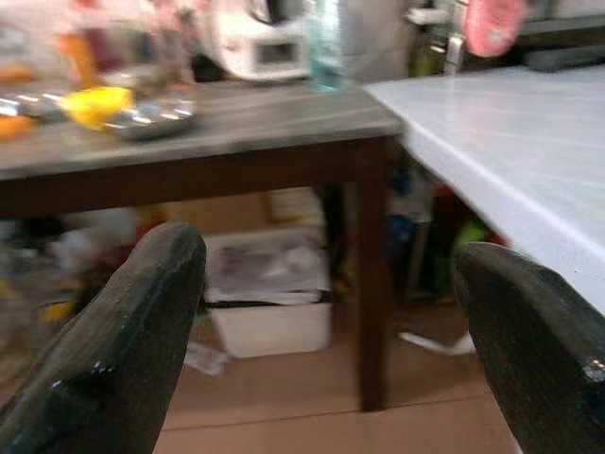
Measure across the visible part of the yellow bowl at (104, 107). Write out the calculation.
Physical size ≈ 10.6 cm
Endpoints: (69, 116), (132, 100)
Size in pixels = √((132 − 69)² + (116 − 100)²) = 65 px
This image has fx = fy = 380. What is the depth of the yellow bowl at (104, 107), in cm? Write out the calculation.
Distance from the camera = focal length × physical size ÷ size in pixels = 380 × 10.6 ÷ 65 = 62.0 cm
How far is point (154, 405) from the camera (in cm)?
7.1
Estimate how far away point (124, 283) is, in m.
0.071
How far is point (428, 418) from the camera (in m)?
0.878
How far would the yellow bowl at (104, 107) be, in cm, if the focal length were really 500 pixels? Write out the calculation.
Distance from the camera = focal length × physical size ÷ size in pixels = 500 × 10.6 ÷ 65 = 81.5 cm
